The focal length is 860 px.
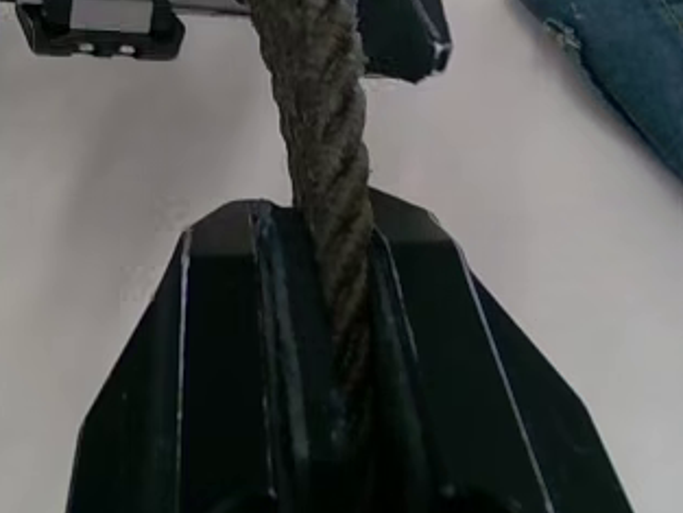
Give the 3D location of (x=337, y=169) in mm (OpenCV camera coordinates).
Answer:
(0, -8, 74)

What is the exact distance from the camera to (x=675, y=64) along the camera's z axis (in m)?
0.31

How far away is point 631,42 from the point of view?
316mm

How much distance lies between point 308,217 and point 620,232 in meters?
0.23

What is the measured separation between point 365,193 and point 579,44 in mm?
268

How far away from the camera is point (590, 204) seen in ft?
0.98

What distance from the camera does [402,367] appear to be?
0.06m

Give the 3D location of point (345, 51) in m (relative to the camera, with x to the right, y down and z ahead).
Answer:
(0.000, -0.018, 0.075)

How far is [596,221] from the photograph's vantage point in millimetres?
294

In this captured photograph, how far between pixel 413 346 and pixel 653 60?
0.28 meters

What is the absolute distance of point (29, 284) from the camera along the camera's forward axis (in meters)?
0.30

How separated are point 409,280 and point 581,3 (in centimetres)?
29.3

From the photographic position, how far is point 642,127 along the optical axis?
0.982 ft

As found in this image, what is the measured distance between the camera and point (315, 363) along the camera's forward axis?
0.215 feet

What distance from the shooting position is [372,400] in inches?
2.64

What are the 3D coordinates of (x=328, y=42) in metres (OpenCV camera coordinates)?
(-0.001, -0.019, 0.075)
